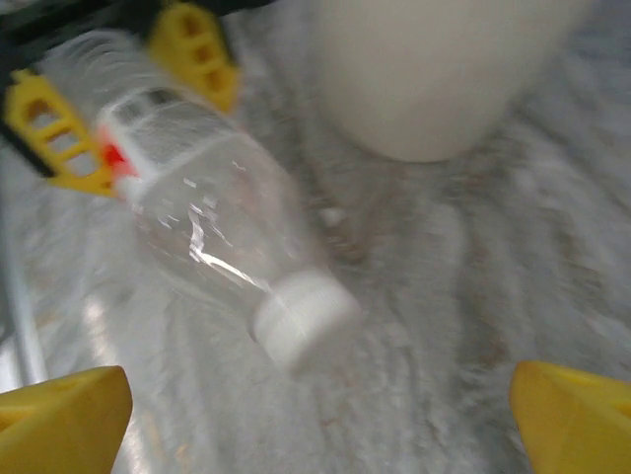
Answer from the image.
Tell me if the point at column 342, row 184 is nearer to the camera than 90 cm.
Yes
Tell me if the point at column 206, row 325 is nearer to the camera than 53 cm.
Yes
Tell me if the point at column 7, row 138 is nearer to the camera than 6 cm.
No
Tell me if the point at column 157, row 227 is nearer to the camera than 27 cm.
Yes
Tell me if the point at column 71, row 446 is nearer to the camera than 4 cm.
No
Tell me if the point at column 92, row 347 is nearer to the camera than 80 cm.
Yes
